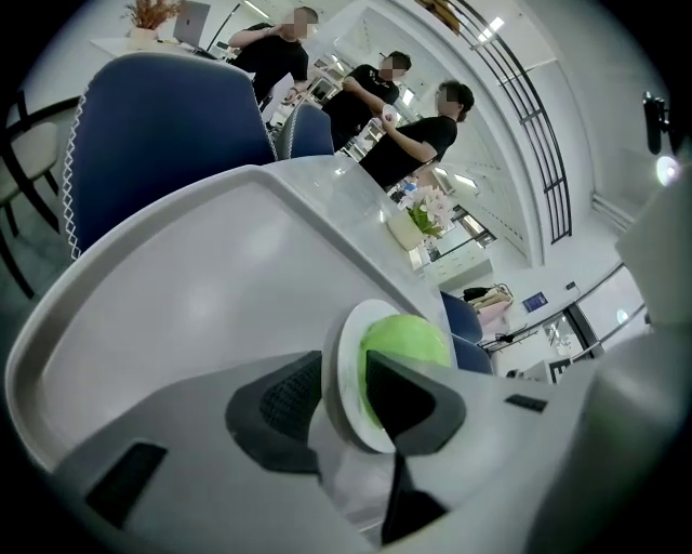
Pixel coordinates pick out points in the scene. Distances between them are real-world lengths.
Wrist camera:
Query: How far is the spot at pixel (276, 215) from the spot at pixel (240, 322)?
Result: 11.7 cm
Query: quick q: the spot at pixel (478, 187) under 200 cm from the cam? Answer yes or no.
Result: no
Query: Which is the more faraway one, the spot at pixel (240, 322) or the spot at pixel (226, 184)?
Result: the spot at pixel (226, 184)
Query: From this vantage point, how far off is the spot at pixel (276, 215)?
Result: 16.3 cm
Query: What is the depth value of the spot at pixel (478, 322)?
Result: 70.2 cm
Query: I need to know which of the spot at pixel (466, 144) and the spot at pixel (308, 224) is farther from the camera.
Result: the spot at pixel (466, 144)
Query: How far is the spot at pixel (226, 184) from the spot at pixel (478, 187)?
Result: 506.3 cm
